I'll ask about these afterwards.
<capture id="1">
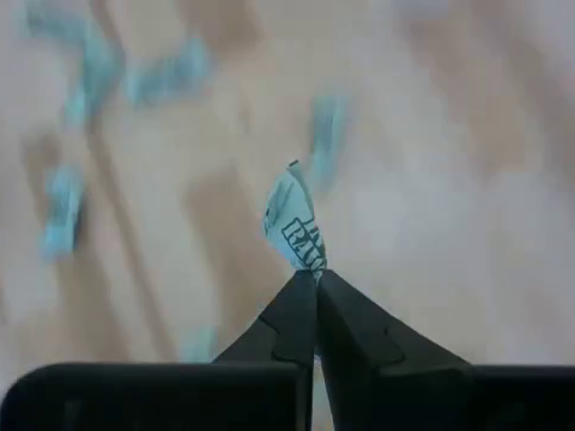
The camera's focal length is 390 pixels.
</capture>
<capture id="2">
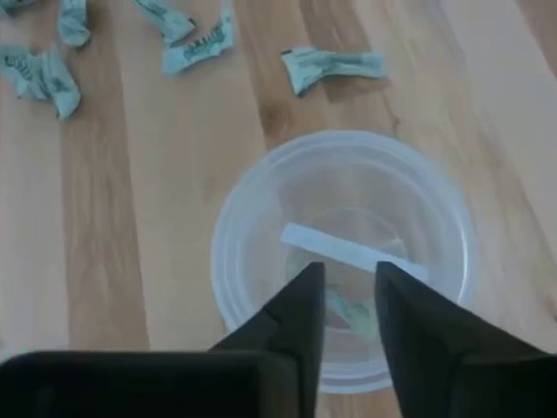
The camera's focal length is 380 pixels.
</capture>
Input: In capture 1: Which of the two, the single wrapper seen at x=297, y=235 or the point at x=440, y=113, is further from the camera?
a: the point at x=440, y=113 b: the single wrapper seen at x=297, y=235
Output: a
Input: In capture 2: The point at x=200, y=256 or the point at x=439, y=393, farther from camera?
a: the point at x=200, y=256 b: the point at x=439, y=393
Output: a
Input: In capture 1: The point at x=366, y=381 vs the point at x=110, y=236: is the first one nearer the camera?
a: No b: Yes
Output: b
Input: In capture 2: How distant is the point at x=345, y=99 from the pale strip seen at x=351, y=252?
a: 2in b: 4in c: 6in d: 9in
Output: b
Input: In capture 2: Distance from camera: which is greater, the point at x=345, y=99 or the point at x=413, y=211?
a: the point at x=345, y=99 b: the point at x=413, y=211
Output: a
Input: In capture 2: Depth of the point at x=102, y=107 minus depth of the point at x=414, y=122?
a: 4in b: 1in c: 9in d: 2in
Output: d
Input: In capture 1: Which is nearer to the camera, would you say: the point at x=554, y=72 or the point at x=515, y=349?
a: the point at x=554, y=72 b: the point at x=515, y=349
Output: b
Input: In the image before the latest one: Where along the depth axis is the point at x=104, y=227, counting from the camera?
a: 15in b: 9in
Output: b
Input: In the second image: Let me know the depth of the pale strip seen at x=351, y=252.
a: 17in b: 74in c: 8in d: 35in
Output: c
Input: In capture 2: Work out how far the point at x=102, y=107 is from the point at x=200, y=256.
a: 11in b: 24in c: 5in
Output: c
